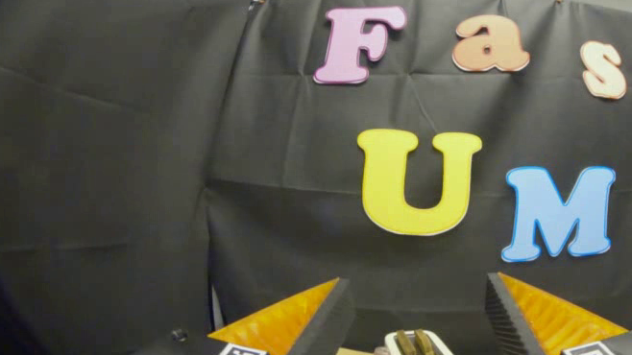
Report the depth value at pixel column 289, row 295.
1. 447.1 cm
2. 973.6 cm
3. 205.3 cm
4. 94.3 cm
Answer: 4. 94.3 cm
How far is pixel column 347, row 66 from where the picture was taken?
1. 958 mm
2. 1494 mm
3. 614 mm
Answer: 1. 958 mm
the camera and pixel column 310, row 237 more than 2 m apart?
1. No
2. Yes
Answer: 1. No
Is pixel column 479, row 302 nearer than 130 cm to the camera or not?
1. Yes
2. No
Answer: 1. Yes
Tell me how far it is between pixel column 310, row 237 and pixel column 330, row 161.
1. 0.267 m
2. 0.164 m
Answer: 1. 0.267 m
